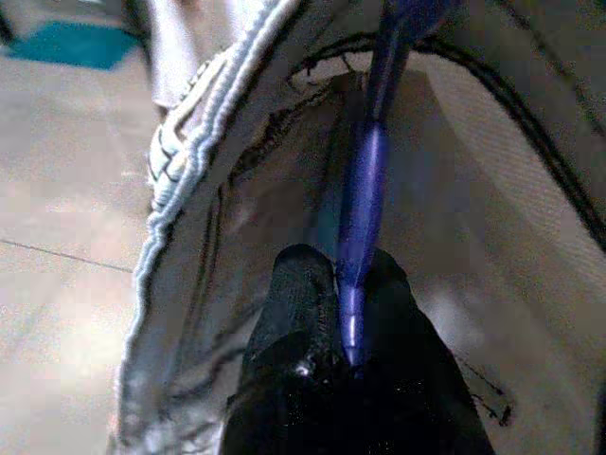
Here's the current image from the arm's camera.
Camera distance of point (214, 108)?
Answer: about 6.3 cm
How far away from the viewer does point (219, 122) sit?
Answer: about 6.4 cm
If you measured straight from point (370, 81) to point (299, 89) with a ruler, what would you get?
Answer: about 2.2 cm
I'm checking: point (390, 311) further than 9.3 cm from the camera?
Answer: no
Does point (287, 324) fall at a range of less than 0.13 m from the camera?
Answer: yes
